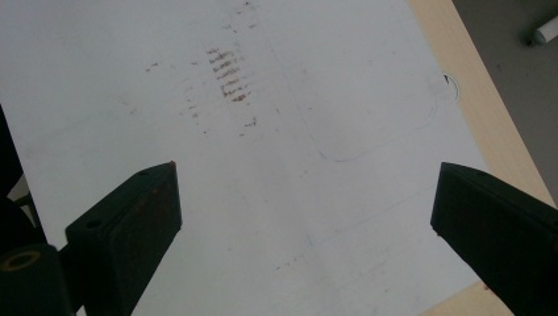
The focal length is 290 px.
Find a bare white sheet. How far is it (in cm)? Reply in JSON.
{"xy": [275, 165], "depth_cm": 33.4}
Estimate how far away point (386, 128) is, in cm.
36.0
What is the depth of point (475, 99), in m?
0.408
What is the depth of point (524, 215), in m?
0.064
